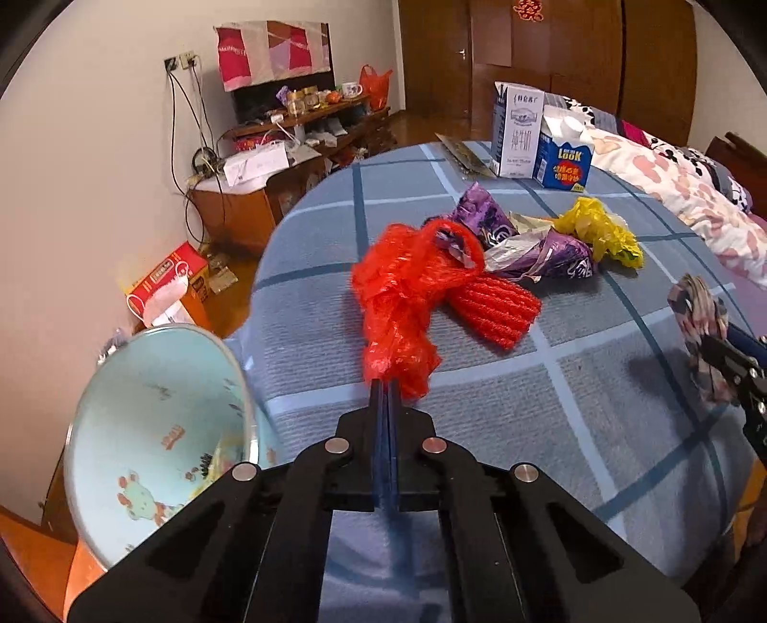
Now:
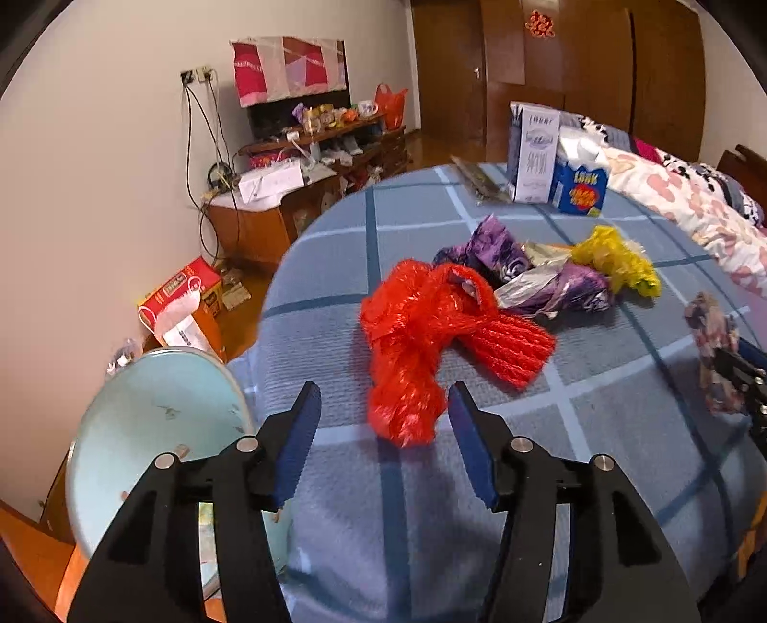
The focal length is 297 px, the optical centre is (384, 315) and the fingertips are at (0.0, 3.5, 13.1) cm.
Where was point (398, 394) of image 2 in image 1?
[393, 347]
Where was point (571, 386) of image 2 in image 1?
[557, 348]
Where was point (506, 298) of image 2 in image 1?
[492, 262]
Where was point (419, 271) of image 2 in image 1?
[408, 234]
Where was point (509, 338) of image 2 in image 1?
[496, 299]
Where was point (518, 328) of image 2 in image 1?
[504, 290]
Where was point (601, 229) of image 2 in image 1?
[584, 200]
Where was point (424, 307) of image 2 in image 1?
[415, 266]
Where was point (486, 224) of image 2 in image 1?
[471, 192]
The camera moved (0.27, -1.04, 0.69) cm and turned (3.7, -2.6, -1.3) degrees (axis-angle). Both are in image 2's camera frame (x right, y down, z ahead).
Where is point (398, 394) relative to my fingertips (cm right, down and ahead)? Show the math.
In image 1: (393, 347)
Lens distortion: small
Without the rotation = (393, 347) rotated by (-3.7, 2.6, 1.3) degrees = (406, 367)
Disparity in y = 367 - 394 = -27 px
Pixels from centre = 367 - 315 = 52 px
Depth = (focal length * move down - pixels from centre * move ahead) / disparity = (297 * (-1.04) - 52 * 0.69) / (-27) = (-308.88 - 35.88) / (-27) = -344.76 / (-27) = 12.8 cm
Right of the camera = (x - centre x) * depth / focal length = (398 - 384) * 12.8 / 297 = 0.6 cm
Down from the camera = (y - centre y) * depth / focal length = (394 - 315) * 12.8 / 297 = 3.4 cm
Offset = (right, down, depth) - fingertips = (0.6, 3.4, 12.8) - (0.0, 3.5, 13.1) = (0.6, -0.1, -0.3) cm
Would the fingertips close on that exact spot? yes
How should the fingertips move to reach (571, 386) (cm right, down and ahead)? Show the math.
In image 1: (557, 348)
Lens distortion: too large to triangulate
Estimated depth: about 15.7 cm
Right of the camera: about 11.9 cm
Down from the camera: about 4.5 cm
Offset = (right, down, depth) - fingertips = (11.9, 4.5, 15.7) - (0.0, 3.5, 13.1) = (11.9, 1.0, 2.6) cm
Would the fingertips close on that exact spot? no
